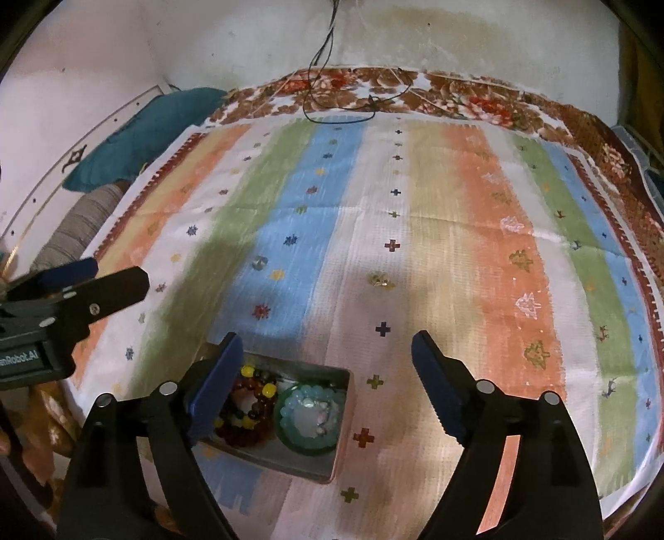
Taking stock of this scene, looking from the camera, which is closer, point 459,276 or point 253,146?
point 459,276

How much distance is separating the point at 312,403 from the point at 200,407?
0.570ft

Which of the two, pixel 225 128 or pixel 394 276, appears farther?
pixel 225 128

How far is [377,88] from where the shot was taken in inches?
26.22

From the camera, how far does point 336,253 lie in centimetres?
33.0

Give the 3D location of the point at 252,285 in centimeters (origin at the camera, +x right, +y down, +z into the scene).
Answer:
(-10.0, 1.8, 31.6)

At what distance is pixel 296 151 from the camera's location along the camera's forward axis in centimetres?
50.7

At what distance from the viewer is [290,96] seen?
28.40 inches

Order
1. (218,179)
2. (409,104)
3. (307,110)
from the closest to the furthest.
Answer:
(218,179) → (409,104) → (307,110)

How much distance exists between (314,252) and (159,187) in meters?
0.515

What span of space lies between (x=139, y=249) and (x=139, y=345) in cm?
22.2

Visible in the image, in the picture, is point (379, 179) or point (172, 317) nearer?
point (172, 317)

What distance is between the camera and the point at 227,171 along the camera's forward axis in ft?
1.651

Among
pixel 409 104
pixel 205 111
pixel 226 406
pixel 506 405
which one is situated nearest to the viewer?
pixel 506 405

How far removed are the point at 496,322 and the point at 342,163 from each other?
0.377 meters

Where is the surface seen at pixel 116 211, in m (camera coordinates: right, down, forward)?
(-0.591, -0.165, 0.503)

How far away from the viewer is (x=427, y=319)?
258 mm

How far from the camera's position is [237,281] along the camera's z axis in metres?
0.323

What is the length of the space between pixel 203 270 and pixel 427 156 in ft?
1.470

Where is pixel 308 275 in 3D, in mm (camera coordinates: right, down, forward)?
(-27, 4, 315)

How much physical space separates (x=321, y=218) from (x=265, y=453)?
31.2cm

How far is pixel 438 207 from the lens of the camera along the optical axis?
35.4cm

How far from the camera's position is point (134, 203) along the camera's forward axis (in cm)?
51.9
